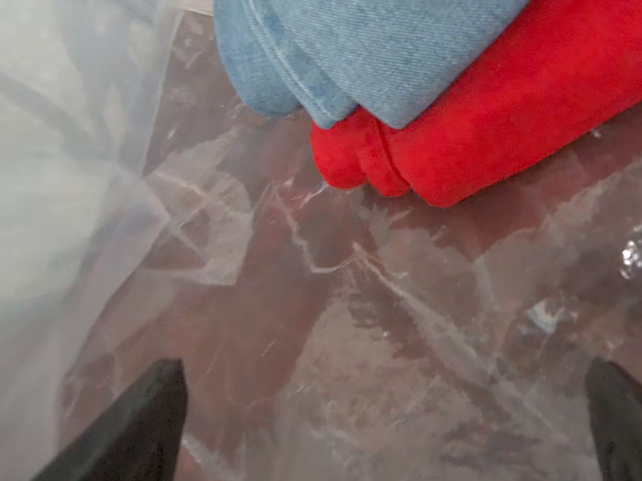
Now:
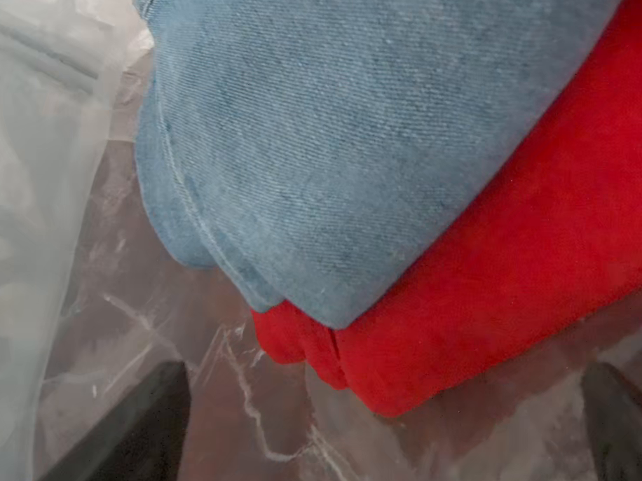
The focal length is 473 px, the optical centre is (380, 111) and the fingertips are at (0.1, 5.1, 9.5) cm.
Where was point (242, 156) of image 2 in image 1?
out of view
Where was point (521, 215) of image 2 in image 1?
[559, 21]
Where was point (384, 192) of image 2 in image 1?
[446, 0]
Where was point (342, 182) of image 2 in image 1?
out of view
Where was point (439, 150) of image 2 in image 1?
out of view
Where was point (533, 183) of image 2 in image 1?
out of view
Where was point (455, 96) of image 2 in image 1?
out of view
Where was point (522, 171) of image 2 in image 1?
out of view
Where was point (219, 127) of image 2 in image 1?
out of view
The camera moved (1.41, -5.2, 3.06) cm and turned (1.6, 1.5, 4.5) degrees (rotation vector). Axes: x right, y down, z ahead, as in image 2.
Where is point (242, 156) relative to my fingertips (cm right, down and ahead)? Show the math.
In image 1: out of view, so can't triangulate
Estimated depth ≈ 14.9 cm
Right of the camera = (x - centre x) × depth / focal length = (242 - 380) × 14.9 / 473 = -4.3 cm
Down from the camera = (y - centre y) × depth / focal length = (156 - 111) × 14.9 / 473 = 1.4 cm
Offset = (right, down, depth) - fingertips = (-4.3, 1.4, 14.9) - (0.1, 5.1, 9.5) = (-4.4, -3.7, 5.4) cm
Is that point where the fingertips would close? no
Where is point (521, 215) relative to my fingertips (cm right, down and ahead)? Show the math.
In image 1: (559, 21)
Lens distortion: small
Corrected for the turn = (559, 21) rotated by (-1.6, -1.5, -4.5) degrees = (537, 22)
Parallax in y = 22 - 215 = -193 px
Pixels from centre = 22 - 111 = -89 px
Depth = (focal length × move down - pixels from centre × move ahead) / parallax = (473 × (-5.2) - (-89) × 3.06) / (-193) = (-2459.6 - (-272.34)) / (-193) = -2187.26 / (-193) = 11.3 cm
Right of the camera ≈ 3.4 cm
Down from the camera ≈ 2.3 cm
Offset = (right, down, depth) - fingertips = (3.4, 2.3, 11.3) - (0.1, 5.1, 9.5) = (3.3, -2.8, 1.8) cm
Is that point where the fingertips would close? no
